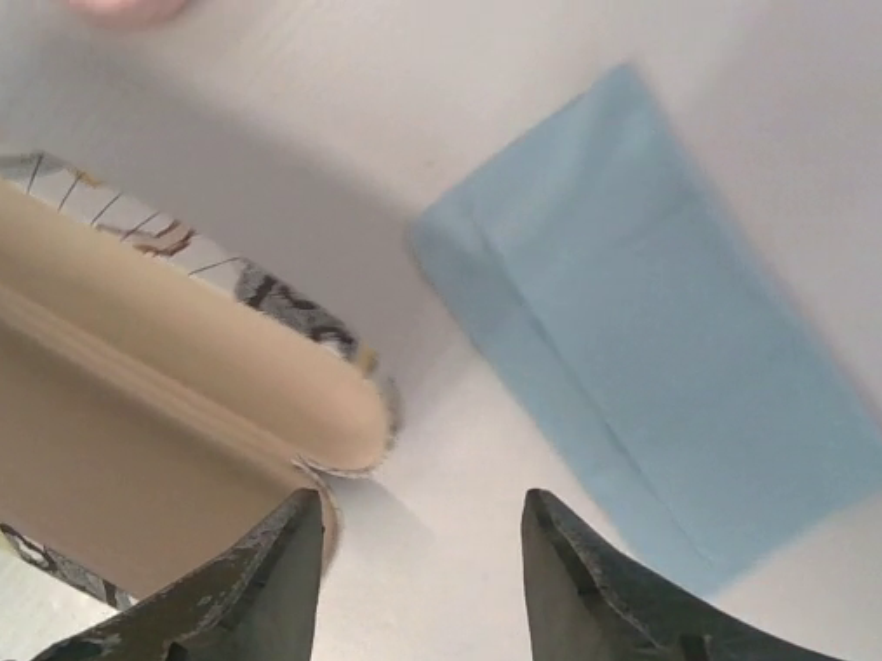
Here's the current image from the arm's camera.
(1) Tell me the width of the light-blue cloth in the real world.
[1] 33.3 centimetres [2] 16.0 centimetres [3] 69.2 centimetres [4] 7.7 centimetres
Solution: [4]
(2) What would a ruler say the light-blue cloth is, lengthwise?
[1] 6.9 centimetres [2] 13.9 centimetres
Solution: [2]
(3) Along the viewing direction, how far away is the light-blue cloth?
[1] 47.0 centimetres [2] 21.4 centimetres
Solution: [2]
(4) Between the light-blue cloth at (653, 324) and the patterned case at (53, 400), what's the distance?
[1] 7.9 centimetres [2] 37.2 centimetres [3] 3.6 centimetres [4] 17.1 centimetres
Solution: [4]
(5) How far does the patterned case lie from the point of view of this shot?
[1] 29.3 centimetres [2] 41.1 centimetres [3] 20.9 centimetres [4] 57.6 centimetres
Solution: [3]
